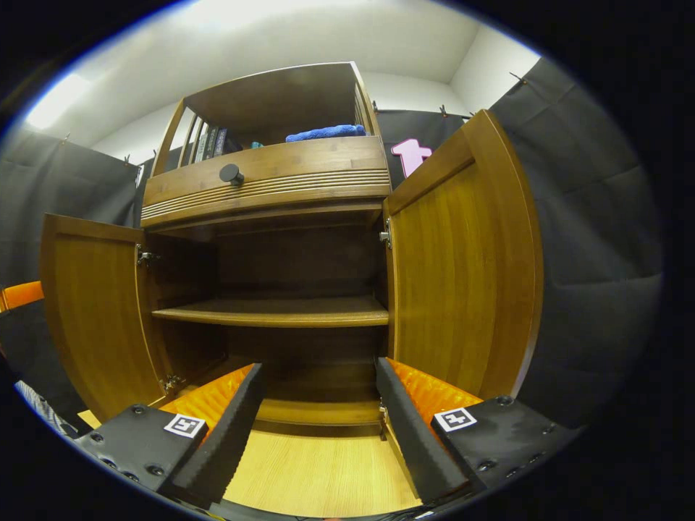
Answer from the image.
Operator: Please report the distance between the lens and the surface at [487, 254].
A: 11.0 inches
B: 5.6 inches
Robot: B
Operator: Please report the distance between the lens and the surface at [344, 94].
A: 23.2 inches
B: 10.7 inches
C: 4.9 inches
D: 50.4 inches
Robot: A
Operator: Please report the distance between the lens and the surface at [313, 139].
A: 1.6 inches
B: 7.3 inches
C: 15.7 inches
D: 3.4 inches
Robot: C
Operator: Please report the distance between the lens and the surface at [293, 404].
A: 4.5 inches
B: 9.1 inches
C: 18.4 inches
Robot: C
Operator: Please report the distance between the lens and the surface at [199, 274].
A: 5.3 inches
B: 53.3 inches
C: 11.4 inches
D: 24.7 inches
Robot: D
Operator: Please report the distance between the lens and the surface at [141, 234].
A: 70.7 inches
B: 41.8 inches
C: 14.6 inches
D: 24.7 inches
Robot: C
Operator: In this photo, does the surface at [374, 95] lie less than 22 inches from the point the shot was taken from?
A: No
B: Yes
Robot: A
Operator: Can you measure the surface at [199, 274] to the surface at [293, 404]?
A: 42.2 inches
B: 20.7 inches
C: 174.4 inches
D: 85.8 inches
Robot: B
